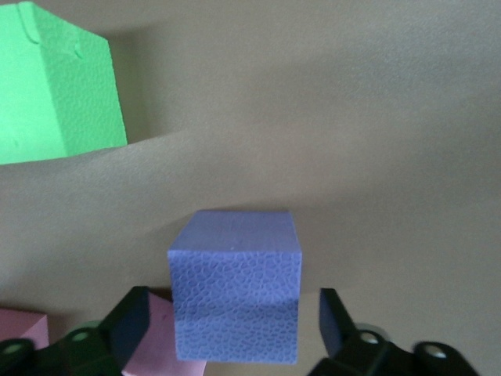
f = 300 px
Between the pink block at [153, 358] and the green block at [59, 106], which object is the closer one to the gripper's fingertips?
the pink block
Going by the photo, to move the pink block at [153, 358] to where the blue-purple block at [236, 260] is, would you go right or left?
right
To get to the blue-purple block at [236, 260], does the green block at [59, 106] need to travel up or down in the frame?
down
